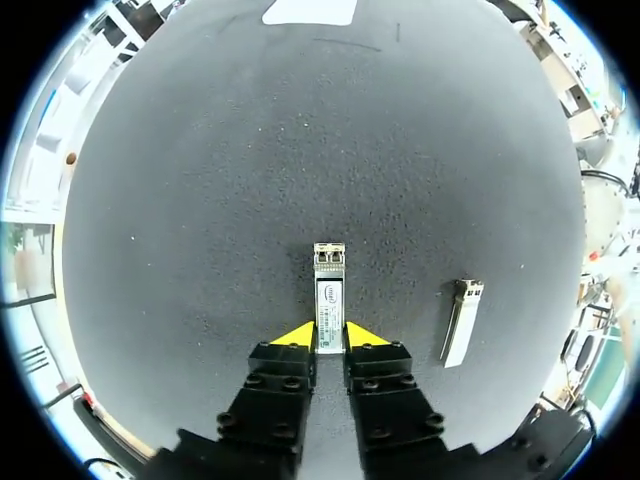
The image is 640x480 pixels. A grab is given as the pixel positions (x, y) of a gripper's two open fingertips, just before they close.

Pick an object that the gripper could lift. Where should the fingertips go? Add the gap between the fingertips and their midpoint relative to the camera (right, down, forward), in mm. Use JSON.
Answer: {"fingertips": [[435, 327], [477, 321]], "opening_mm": 36, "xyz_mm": [80, 50, 107]}

